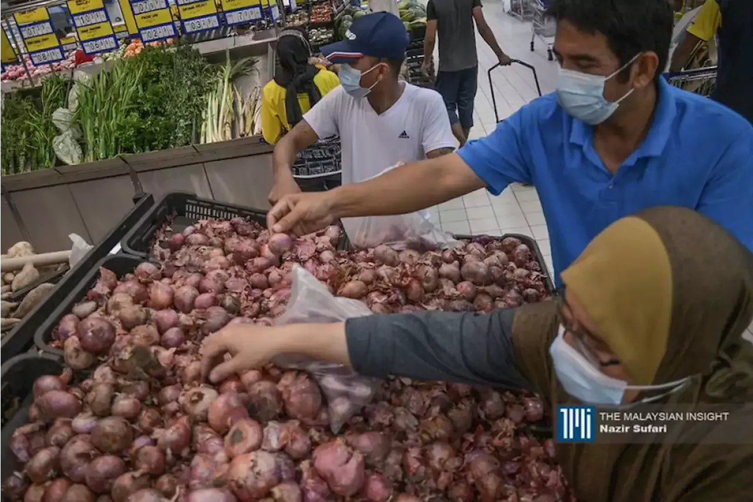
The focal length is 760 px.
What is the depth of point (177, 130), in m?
2.64
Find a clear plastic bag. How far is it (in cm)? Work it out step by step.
Pixel: (325, 372)
Opposite edges: (300, 266), (349, 416)
Apparent size = √((349 - 300)² + (416 - 266)²) = 158 px
Real size ≈ 24.9 cm
Distance from the camera = focal length × real size / apparent size = 760 × 24.9 / 158 = 119.8 cm
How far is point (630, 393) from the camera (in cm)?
98.9
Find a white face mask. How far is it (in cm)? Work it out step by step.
Pixel: (593, 378)
Opposite edges: (552, 359), (674, 391)
Apparent size = √((674 - 552)² + (391 - 359)²) = 126 px
Real size ≈ 16.8 cm
Distance from the camera = focal length × real size / apparent size = 760 × 16.8 / 126 = 101.3 cm
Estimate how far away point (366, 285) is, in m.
1.41
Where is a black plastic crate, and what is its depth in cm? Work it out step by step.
Pixel: (185, 219)
Opposite edges: (126, 234), (343, 234)
Apparent size = 343 - 126 = 217 px
Real size ≈ 50.6 cm
Distance from the camera = focal length × real size / apparent size = 760 × 50.6 / 217 = 177.2 cm
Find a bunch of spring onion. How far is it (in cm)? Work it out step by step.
Pixel: (228, 105)
Opposite edges: (218, 141), (240, 59)
Apparent size = √((240 - 218)² + (141 - 59)²) = 85 px
Real size ≈ 30.9 cm
Distance from the camera = focal length × real size / apparent size = 760 × 30.9 / 85 = 276.3 cm
